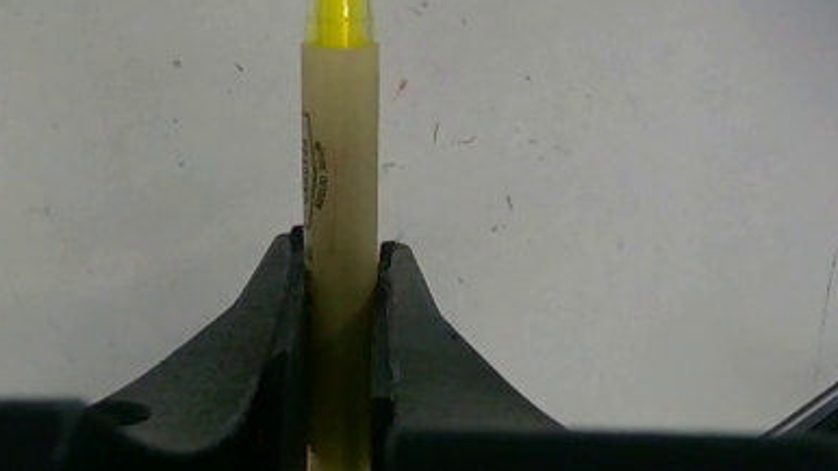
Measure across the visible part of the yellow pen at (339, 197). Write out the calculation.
Actual span ≈ 1.0 cm
Opposite edges: (305, 197), (376, 197)
Span in the image = 376 − 305 = 71 px
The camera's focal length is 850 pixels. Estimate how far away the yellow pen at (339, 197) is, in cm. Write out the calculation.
Depth = focal length × actual span ÷ span in the image = 850 × 1.0 ÷ 71 = 12.0 cm
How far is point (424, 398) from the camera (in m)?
0.082
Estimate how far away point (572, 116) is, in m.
0.440
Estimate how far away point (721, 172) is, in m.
0.491
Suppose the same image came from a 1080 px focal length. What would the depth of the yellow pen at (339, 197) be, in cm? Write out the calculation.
Depth = focal length × actual span ÷ span in the image = 1080 × 1.0 ÷ 71 = 15.2 cm
